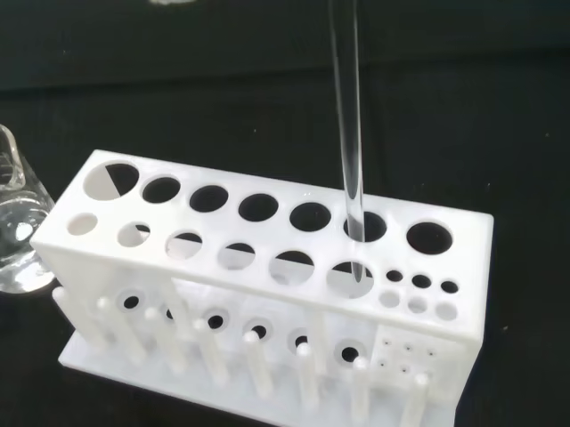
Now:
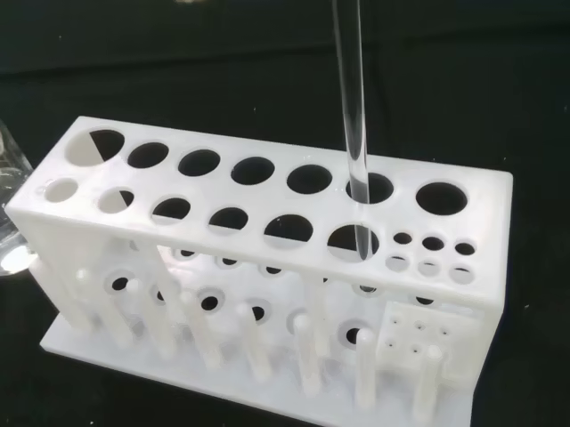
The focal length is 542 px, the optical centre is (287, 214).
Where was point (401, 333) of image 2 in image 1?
[391, 353]
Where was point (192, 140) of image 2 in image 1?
[202, 176]
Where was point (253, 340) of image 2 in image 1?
[258, 362]
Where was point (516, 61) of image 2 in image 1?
[502, 88]
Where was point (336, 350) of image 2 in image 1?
[332, 368]
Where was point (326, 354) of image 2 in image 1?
[323, 372]
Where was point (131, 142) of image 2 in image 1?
[145, 177]
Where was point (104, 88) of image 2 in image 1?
[110, 107]
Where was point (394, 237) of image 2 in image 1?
[387, 275]
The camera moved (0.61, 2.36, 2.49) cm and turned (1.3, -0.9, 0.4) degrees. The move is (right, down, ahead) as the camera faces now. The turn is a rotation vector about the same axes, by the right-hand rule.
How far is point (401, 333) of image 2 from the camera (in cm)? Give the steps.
Same point in image 1: (391, 353)
Lens distortion: small
With the camera's turn undone = (391, 353) rotated by (-1.3, 0.9, -0.4) degrees = (402, 366)
Disparity in y = 366 - 333 = 33 px
Pixels from centre = 366 - 214 = 152 px
Depth = (focal length * move down - pixels from centre * move ahead) / disparity = (542 * 2.36 - 152 * 2.49) / 33 = (1279.12 - 378.48) / 33 = 900.64 / 33 = 27.3 cm
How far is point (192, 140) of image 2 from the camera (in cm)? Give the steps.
Same point in image 1: (202, 176)
Lens distortion: small
With the camera's turn undone = (202, 176) rotated by (-1.3, 0.9, -0.4) degrees = (211, 189)
Disparity in y = 189 - 140 = 49 px
Pixels from centre = 189 - 214 = -25 px
Depth = (focal length * move down - pixels from centre * move ahead) / disparity = (542 * 2.36 - (-25) * 2.49) / 49 = (1279.12 - (-62.25)) / 49 = 1341.37 / 49 = 27.4 cm
